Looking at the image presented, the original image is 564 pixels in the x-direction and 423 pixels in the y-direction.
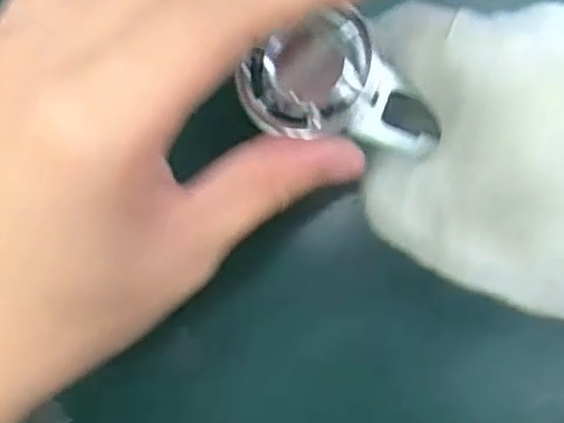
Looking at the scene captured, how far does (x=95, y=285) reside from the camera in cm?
19.8

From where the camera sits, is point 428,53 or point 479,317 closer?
point 428,53

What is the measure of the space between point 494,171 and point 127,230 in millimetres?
95

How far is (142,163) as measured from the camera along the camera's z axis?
0.621ft

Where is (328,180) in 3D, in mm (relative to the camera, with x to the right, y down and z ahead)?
(14, -8, 224)

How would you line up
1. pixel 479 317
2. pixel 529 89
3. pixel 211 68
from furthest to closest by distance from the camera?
pixel 479 317, pixel 529 89, pixel 211 68

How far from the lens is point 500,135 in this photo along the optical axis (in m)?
0.21

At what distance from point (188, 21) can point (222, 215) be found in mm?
55

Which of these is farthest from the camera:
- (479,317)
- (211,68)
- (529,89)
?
(479,317)

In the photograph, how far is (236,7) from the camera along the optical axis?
7.21 inches

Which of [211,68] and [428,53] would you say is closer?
[211,68]

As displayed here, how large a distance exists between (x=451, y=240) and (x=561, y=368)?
0.421 ft

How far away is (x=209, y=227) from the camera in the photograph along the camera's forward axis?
21.4 centimetres

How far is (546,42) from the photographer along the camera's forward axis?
21.3 centimetres

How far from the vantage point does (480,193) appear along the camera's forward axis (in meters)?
0.21

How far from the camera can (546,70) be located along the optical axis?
0.685ft

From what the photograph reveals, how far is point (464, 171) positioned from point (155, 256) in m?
0.08

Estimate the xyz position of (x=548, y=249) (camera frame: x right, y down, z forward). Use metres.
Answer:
(0.071, 0.010, 0.208)

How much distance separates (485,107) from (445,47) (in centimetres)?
2.3

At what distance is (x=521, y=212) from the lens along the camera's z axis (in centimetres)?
21.0

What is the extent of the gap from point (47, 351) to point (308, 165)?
0.08 m

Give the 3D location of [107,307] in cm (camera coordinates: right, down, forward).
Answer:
(-4.2, 2.4, 20.3)
